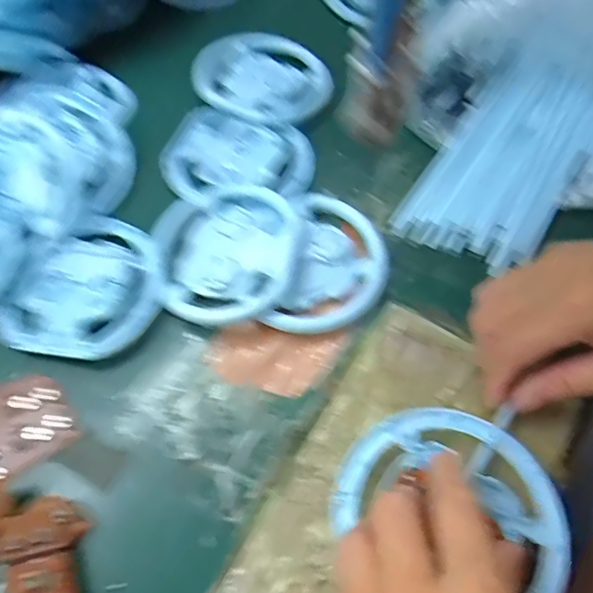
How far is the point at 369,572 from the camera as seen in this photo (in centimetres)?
18.9

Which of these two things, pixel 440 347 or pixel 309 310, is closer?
pixel 440 347

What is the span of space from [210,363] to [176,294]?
50mm

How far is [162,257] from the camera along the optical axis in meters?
0.346

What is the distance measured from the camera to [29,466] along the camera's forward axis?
0.953 feet

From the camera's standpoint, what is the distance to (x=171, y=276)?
34.3 cm

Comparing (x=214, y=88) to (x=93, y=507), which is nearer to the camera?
(x=93, y=507)

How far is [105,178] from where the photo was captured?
0.380 meters

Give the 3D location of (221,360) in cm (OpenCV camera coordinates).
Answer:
(-4.7, 4.0, 32.3)

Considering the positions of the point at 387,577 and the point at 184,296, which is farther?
the point at 184,296

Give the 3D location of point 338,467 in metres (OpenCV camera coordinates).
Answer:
(0.022, 0.090, 0.273)

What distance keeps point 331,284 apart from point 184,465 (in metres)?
0.146

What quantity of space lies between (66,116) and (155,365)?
204 mm

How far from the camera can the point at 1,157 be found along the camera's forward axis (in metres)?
0.342

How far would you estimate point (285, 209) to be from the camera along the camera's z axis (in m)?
0.355

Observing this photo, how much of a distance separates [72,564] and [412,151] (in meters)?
0.359

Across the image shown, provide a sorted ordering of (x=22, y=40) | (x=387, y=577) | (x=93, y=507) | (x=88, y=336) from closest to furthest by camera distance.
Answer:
1. (x=387, y=577)
2. (x=93, y=507)
3. (x=88, y=336)
4. (x=22, y=40)

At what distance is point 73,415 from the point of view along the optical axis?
30.6 cm

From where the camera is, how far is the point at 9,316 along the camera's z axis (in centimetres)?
32.3

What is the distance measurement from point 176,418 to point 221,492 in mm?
51

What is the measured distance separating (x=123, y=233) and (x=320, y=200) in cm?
13.9

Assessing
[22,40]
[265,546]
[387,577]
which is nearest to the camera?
[387,577]

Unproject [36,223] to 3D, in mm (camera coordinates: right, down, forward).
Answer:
(-172, -48, 340)
